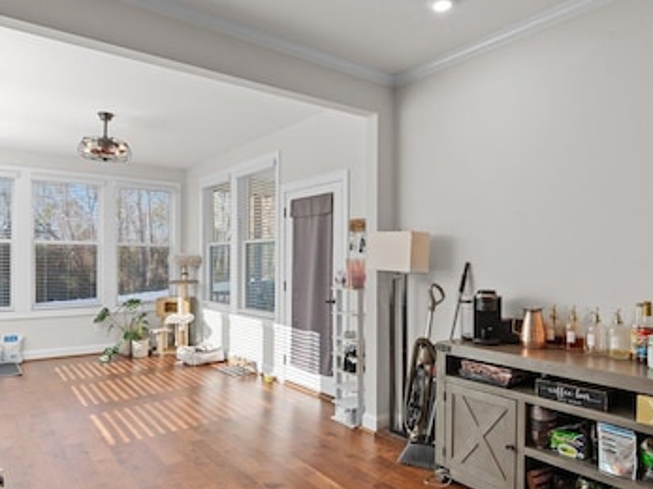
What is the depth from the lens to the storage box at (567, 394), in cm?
238.9
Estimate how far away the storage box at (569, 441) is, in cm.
244.3
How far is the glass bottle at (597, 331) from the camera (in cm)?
269.4
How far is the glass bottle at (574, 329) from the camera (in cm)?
278.9
